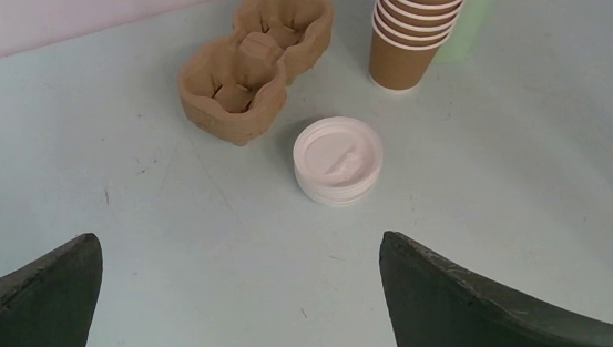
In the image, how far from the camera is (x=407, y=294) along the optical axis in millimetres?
129

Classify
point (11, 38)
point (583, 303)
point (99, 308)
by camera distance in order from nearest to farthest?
point (99, 308), point (583, 303), point (11, 38)

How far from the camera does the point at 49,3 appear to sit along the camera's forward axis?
0.582 meters

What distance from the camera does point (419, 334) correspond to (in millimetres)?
119

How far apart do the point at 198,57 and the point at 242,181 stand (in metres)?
0.146

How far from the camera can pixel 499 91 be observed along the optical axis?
0.631m

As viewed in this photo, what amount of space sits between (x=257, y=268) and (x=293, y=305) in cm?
5.1

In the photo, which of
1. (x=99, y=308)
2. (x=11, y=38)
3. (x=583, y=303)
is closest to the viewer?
(x=99, y=308)

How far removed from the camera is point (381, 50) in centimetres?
56.2

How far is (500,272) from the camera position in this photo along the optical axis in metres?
0.503

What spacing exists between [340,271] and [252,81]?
0.233 m

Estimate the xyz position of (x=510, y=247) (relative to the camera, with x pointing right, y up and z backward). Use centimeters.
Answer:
(20.8, -7.7, -51.8)

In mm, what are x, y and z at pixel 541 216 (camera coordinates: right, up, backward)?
(248, -47, -541)

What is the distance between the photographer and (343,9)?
693 millimetres

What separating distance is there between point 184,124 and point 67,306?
1.564ft

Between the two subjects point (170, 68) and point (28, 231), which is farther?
point (170, 68)

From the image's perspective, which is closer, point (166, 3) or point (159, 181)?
point (159, 181)

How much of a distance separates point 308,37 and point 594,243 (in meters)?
0.373

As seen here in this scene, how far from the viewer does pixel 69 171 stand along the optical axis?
0.524 metres

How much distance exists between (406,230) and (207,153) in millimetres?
237

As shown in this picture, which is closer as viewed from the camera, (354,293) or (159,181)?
(354,293)

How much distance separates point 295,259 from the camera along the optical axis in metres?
0.492

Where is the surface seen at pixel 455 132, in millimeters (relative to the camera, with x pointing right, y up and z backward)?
(173, 48, -592)
